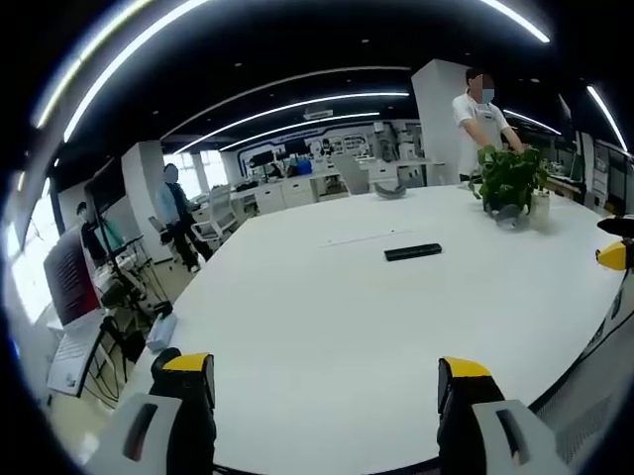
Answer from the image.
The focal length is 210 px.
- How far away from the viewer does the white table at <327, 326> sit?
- Its depth is about 353 mm.
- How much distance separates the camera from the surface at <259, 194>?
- Maybe 2566 mm.
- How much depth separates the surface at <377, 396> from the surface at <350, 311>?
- 157 mm.
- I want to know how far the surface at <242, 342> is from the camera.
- The surface at <242, 342> sits about 342 mm away.
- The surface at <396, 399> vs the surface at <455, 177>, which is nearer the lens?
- Closer: the surface at <396, 399>
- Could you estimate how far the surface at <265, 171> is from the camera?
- 4496 mm.
